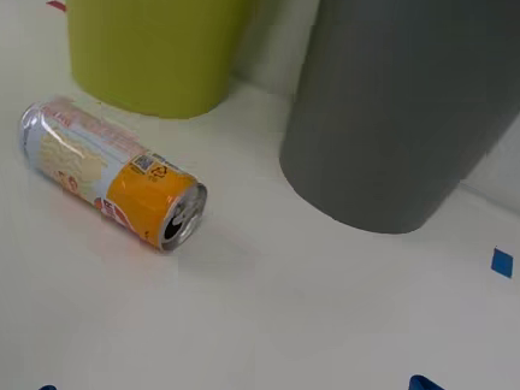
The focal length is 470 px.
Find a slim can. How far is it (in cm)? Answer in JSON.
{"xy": [110, 172], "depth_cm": 30.2}
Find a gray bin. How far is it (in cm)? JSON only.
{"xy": [418, 52], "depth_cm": 30.0}
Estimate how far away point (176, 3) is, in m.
0.370
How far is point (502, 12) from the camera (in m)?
0.271
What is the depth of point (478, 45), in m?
0.287
